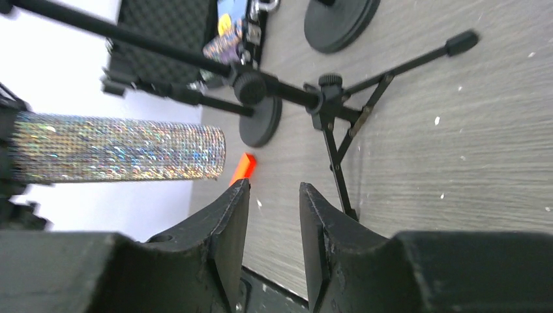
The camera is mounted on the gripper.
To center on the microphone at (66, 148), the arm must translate left.
